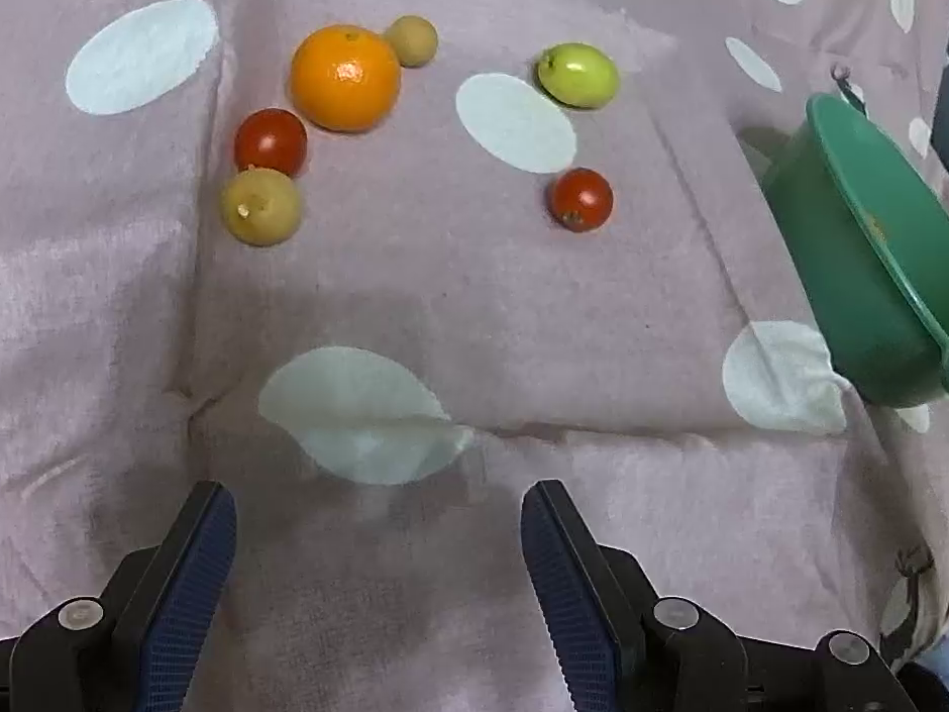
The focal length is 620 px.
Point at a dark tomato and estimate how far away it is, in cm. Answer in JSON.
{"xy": [274, 135], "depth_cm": 21.5}
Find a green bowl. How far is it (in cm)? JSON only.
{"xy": [890, 277], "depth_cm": 21.8}
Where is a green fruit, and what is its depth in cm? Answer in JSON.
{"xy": [570, 72], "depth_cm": 29.6}
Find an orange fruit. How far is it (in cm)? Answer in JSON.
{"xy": [346, 72], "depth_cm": 22.9}
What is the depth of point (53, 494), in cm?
14.7
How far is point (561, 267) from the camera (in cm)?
25.8
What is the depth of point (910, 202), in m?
0.327
